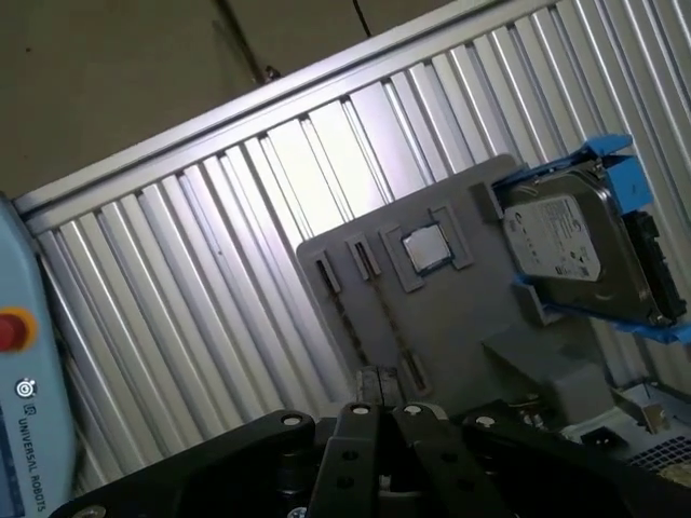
From where this photo was taken, how far away is the grey parts holder near [455, 314]?
[A] 70 centimeters [B] 37 centimeters

[B]

Give an estimate of the distance between the grey parts holder near [455, 314] and pixel [365, 480].
[A] 14 centimeters [B] 31 centimeters

[B]

I want to know how far pixel [242, 60] is from the camera.
[A] 61 centimeters [B] 109 centimeters

[B]

How far off is pixel [582, 308] from whoever took this picture?
[A] 78 centimeters [B] 30 centimeters [C] 48 centimeters

[B]

